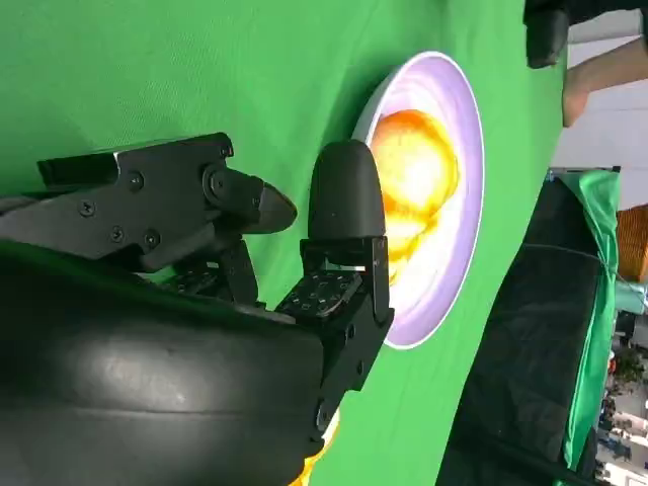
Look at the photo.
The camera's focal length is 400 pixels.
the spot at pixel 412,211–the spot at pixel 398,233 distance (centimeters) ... 1.7
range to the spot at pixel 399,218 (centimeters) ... 25.6
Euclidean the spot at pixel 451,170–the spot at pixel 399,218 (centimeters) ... 5.7
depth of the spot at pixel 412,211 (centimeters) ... 26.1
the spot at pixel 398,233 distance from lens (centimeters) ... 26.0
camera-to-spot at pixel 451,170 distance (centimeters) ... 27.7
